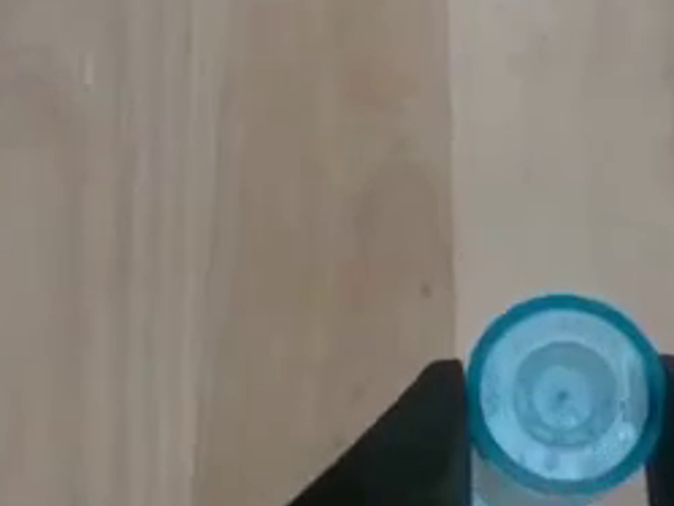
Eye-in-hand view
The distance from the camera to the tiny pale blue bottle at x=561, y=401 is 9.8 centimeters.
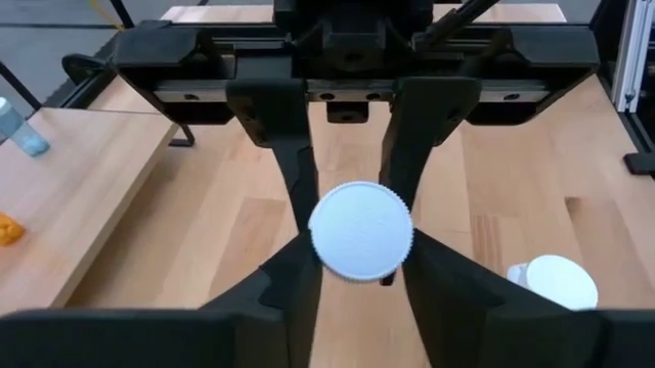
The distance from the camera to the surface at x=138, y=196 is 37.8 centimeters.
